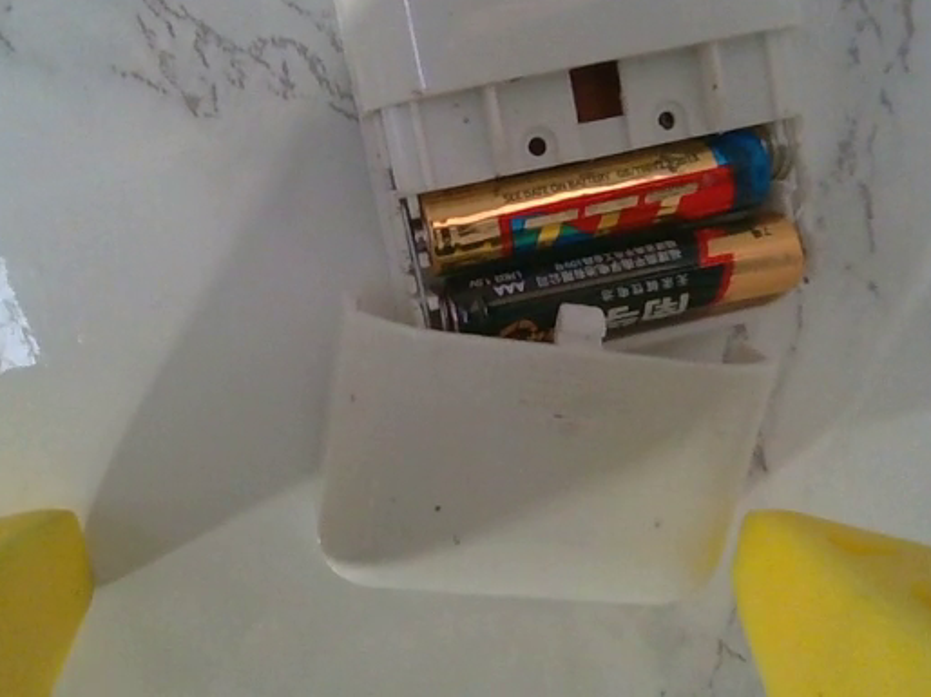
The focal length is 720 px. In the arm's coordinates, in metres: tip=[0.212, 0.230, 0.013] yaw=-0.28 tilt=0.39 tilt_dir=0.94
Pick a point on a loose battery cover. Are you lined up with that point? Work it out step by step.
Loose battery cover: at (540, 453)
Where the gripper would land: (408, 543)
Gap right in the picture ≈ 0.013 m
Gap up in the picture ≈ 0.015 m
Picture right, in the arm's axes = (cos(yaw), sin(yaw)) = (cos(-0.28), sin(-0.28)) = (0.961, -0.276)
Picture up, in the arm's axes = (-sin(yaw), cos(yaw)) = (0.276, 0.961)
Move = gap right × picture right + gap up × picture up = 0.013 × (0.961, -0.276) + 0.015 × (0.276, 0.961) = (0.017, 0.011) m
Goal = tip + move = (0.212, 0.230) + (0.017, 0.011) = (0.229, 0.241) m
Length of the move = √(0.017² + 0.011²) = 0.02025 m
Lined up (within 0.02 m)? 0.02025 ≥ 0.02, so no
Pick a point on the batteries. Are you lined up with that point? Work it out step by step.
Batteries: at (604, 218)
Where the gripper would land: (408, 543)
Gap right in the picture ≈ 0.021 m
Gap up in the picture ≈ 0.042 m
Picture right, in the arm's axes = (cos(yaw), sin(yaw)) = (cos(-0.28), sin(-0.28)) = (0.961, -0.276)
Picture up, in the arm's axes = (-sin(yaw), cos(yaw)) = (0.276, 0.961)
Move = gap right × picture right + gap up × picture up = 0.021 × (0.961, -0.276) + 0.042 × (0.276, 0.961) = (0.032, 0.035) m
Goal = tip + move = (0.212, 0.230) + (0.032, 0.035) = (0.244, 0.265) m
Length of the move = √(0.032² + 0.035²) = 0.047 m
Lined up (within 0.02 m)? 0.047 ≥ 0.02, so no
